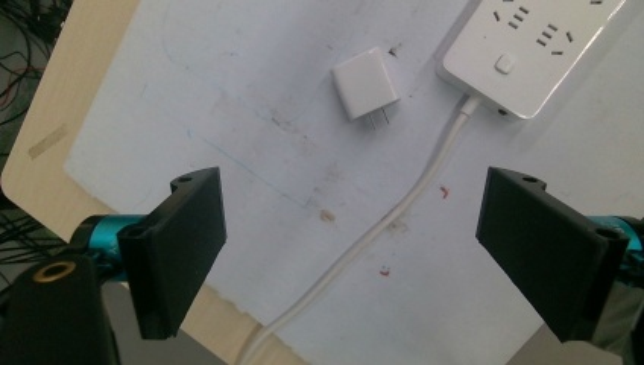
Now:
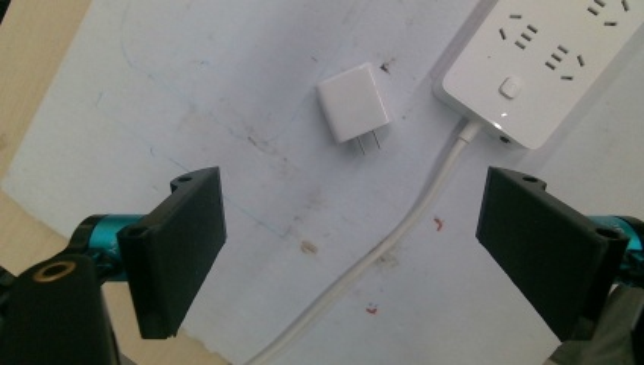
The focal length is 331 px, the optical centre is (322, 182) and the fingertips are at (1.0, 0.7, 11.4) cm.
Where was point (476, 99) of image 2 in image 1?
[474, 76]
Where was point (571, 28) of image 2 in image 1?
[560, 7]
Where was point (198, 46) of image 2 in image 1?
[228, 40]
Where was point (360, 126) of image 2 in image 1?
[370, 105]
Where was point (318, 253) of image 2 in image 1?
[335, 220]
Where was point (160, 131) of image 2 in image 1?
[196, 115]
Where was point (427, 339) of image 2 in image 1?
[436, 300]
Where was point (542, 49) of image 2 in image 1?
[534, 28]
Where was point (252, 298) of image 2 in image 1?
[278, 263]
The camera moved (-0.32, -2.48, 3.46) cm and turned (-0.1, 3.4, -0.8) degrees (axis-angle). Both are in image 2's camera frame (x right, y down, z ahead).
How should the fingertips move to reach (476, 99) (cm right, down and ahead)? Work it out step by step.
In image 1: (474, 76)
Lens distortion: small
With the camera's turn undone = (474, 76) rotated by (0.1, -3.4, 0.8) degrees = (452, 80)
Parallax in x = 452 - 476 = -24 px
Pixels from centre = 452 - 322 = 130 px
Depth = (focal length * move right - pixels from centre * move ahead) / parallax = (331 * (-0.32) - 130 * 3.46) / (-24) = (-105.92 - 449.8) / (-24) = -555.72 / (-24) = 23.2 cm
Right of the camera = (x - centre x) * depth / focal length = (476 - 322) * 23.2 / 331 = 10.8 cm
Down from the camera = (y - centre y) * depth / focal length = (99 - 182) * 23.2 / 331 = -5.8 cm
Offset = (right, down, depth) - fingertips = (10.8, -5.8, 23.2) - (1.0, 0.7, 11.4) = (9.8, -6.5, 11.8) cm
Would closing now pinch that exact spot? no
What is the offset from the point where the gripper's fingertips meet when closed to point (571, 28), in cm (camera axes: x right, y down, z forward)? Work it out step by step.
In image 1: (560, 7)
Lens distortion: small
With the camera's turn undone = (560, 7) rotated by (0.1, -3.4, 0.8) degrees = (534, 16)
Parallax in x = 534 - 571 = -37 px
Pixels from centre = 534 - 322 = 212 px
Depth = (focal length * move right - pixels from centre * move ahead) / parallax = (331 * (-0.32) - 212 * 3.46) / (-37) = (-105.92 - 733.52) / (-37) = -839.44 / (-37) = 22.7 cm
Right of the camera ~ 17.3 cm
Down from the camera ~ -10.7 cm
Offset = (right, down, depth) - fingertips = (17.3, -10.7, 22.7) - (1.0, 0.7, 11.4) = (16.3, -11.4, 11.3) cm
Would closing now pinch that exact spot? no
